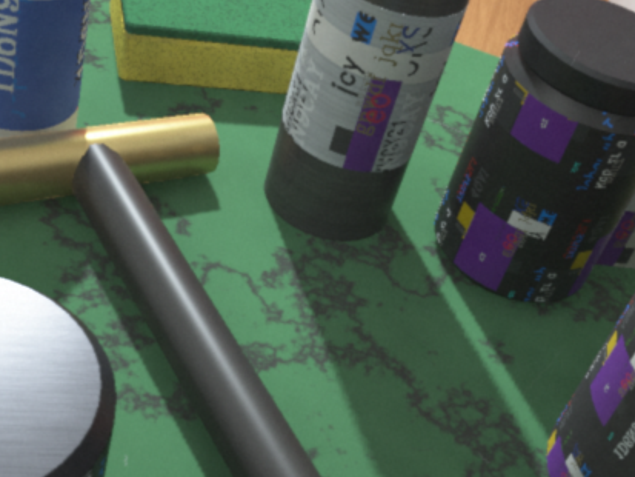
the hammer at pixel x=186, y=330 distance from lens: 37.4 cm
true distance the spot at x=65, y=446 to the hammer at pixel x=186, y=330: 15.2 cm
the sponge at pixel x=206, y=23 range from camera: 51.5 cm
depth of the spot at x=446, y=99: 58.2 cm
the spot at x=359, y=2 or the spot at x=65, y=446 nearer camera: the spot at x=65, y=446
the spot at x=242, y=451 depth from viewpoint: 34.5 cm
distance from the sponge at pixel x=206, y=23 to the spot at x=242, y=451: 24.5 cm
